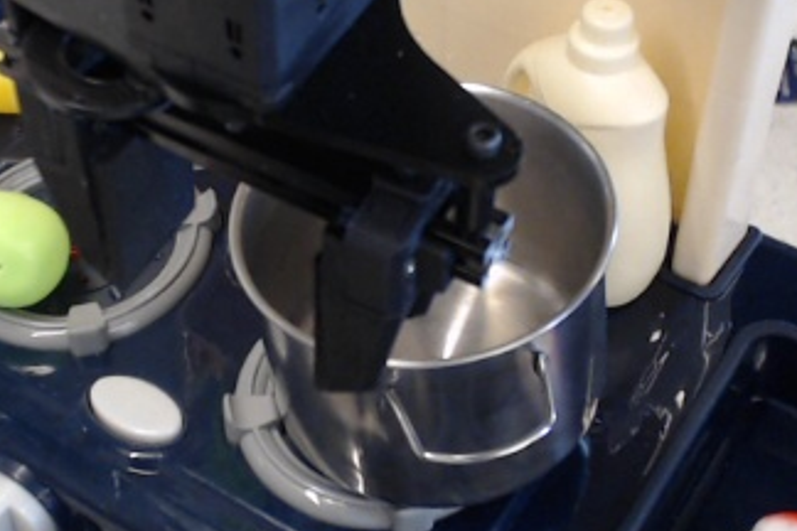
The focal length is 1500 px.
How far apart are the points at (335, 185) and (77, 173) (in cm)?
5.0
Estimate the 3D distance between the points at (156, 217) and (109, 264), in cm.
1.5
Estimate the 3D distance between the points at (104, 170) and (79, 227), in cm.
1.4
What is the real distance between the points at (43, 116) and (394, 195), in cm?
6.5
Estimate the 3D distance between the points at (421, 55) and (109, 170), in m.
0.068
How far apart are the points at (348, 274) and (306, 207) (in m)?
0.017
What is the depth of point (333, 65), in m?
0.240
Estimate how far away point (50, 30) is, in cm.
25.9
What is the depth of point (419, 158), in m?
0.227
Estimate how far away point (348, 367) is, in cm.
26.6
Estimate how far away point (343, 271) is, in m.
0.244
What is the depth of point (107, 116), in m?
0.265
